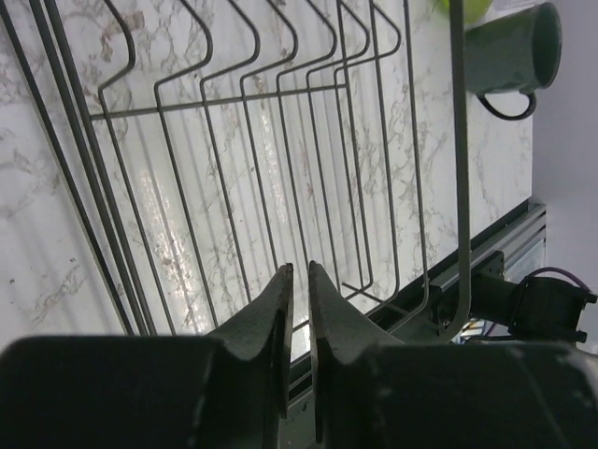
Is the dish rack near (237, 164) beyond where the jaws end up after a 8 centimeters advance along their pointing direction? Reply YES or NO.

YES.

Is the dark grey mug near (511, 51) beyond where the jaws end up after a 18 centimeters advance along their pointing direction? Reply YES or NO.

YES.

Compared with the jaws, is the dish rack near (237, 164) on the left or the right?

left

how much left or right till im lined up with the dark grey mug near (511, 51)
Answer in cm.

right: 23.4

